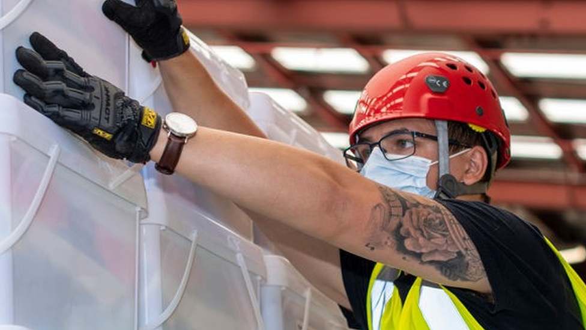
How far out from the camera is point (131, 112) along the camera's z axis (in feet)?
7.71

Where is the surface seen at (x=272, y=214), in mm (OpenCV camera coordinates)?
(-45, 109, 2506)

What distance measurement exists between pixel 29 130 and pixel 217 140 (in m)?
0.44

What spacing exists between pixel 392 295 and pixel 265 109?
0.91 meters

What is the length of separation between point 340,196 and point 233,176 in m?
0.27

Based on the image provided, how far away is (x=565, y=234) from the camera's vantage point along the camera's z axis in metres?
16.5

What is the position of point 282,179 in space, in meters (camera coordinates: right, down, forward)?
(-0.02, 0.03, 2.48)

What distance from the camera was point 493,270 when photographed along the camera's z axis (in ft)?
9.05

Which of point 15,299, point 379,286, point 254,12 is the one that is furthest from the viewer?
point 254,12

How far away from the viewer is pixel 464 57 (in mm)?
10367

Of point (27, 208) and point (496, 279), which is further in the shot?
point (496, 279)

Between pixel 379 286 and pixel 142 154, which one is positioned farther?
pixel 379 286

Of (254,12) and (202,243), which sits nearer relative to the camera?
(202,243)

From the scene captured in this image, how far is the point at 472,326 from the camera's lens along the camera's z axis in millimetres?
2900

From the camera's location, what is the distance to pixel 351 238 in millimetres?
2613

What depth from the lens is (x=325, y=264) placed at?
3492mm

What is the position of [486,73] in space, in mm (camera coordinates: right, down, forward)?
(1774, -839, 10570)

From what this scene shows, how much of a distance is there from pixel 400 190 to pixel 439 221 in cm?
12

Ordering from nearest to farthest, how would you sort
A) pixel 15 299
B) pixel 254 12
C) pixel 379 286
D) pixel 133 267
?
pixel 15 299 < pixel 133 267 < pixel 379 286 < pixel 254 12

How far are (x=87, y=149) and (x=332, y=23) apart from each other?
718 centimetres

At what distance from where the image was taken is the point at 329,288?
3547 millimetres

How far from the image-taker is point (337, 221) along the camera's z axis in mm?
2562

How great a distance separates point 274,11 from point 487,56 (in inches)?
77.4
